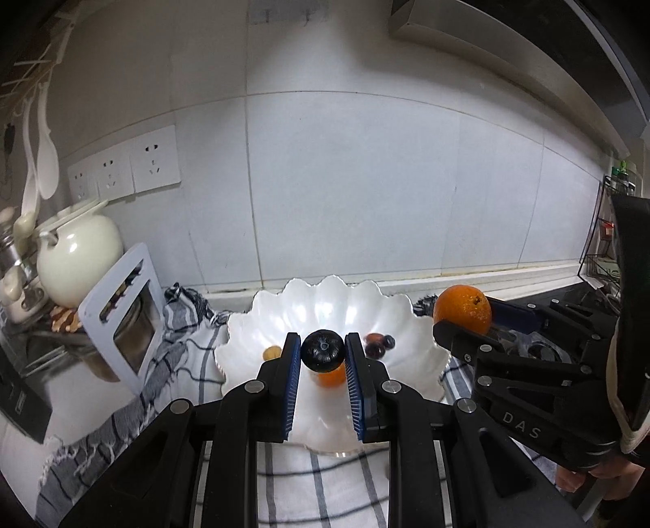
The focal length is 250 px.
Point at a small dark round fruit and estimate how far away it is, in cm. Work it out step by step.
Location: (323, 347)
Endpoints: (322, 329), (322, 373)
Size in pixels = 373 - 329 = 44 px
Physical size ≈ 2.2 cm
Distance from the camera = focal length · physical size / size in pixels = 250 · 2.2 / 44 = 12.5 cm
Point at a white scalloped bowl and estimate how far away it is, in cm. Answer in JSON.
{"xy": [303, 308], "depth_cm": 39.0}
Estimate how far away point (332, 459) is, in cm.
22.0
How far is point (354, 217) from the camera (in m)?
0.377
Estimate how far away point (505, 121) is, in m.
0.297
